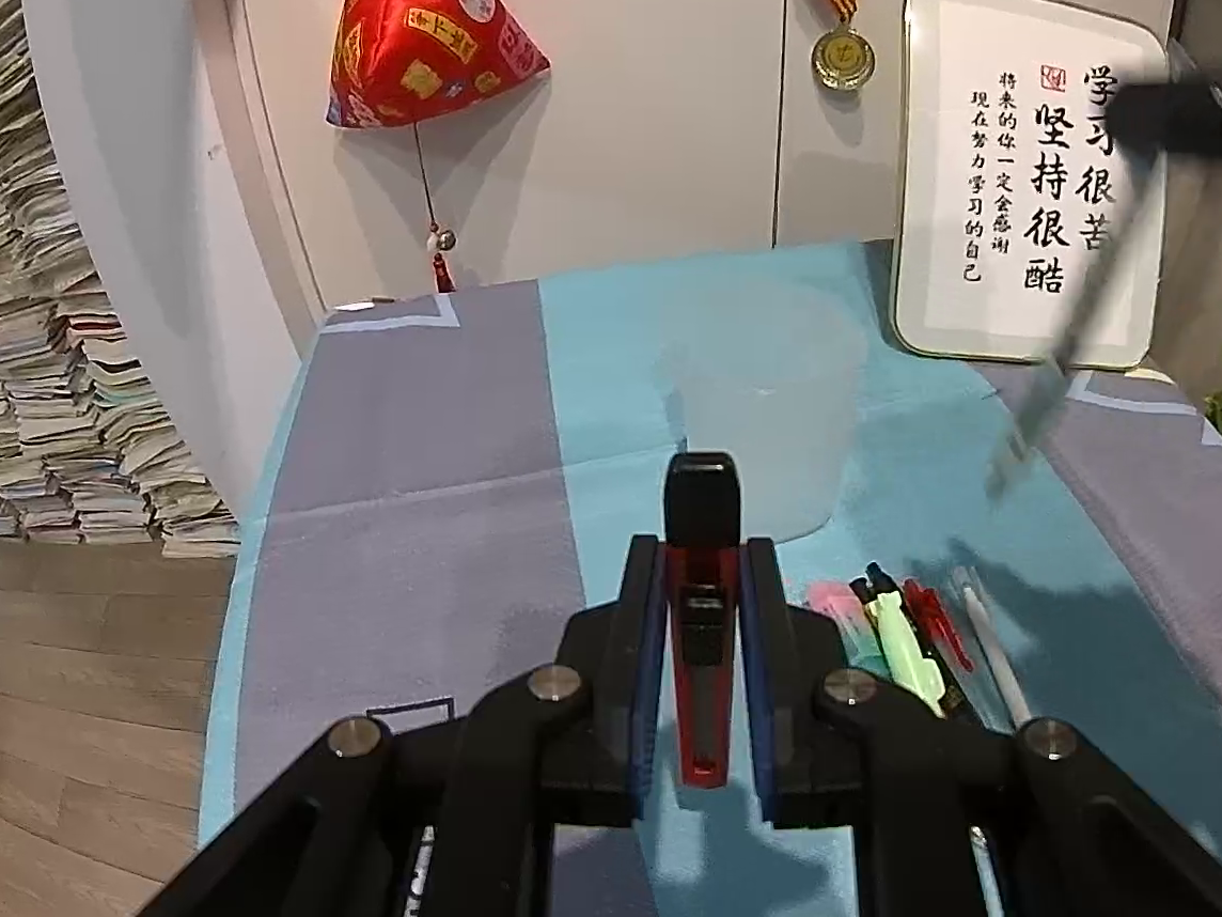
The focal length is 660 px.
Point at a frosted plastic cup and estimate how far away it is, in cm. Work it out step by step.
Pixel: (792, 420)
Edge pixels: (679, 395), (854, 422)
Size in pixels = sqrt((854 - 679)**2 + (422 - 395)**2) = 177 px
Real size ~ 7.0 cm
Depth = focal length * real size / size in pixels = 660 * 7.0 / 177 = 26.1 cm
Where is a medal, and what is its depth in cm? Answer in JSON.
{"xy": [845, 58], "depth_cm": 58.1}
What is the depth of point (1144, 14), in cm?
58.7
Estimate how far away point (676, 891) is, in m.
0.174
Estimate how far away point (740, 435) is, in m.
0.245
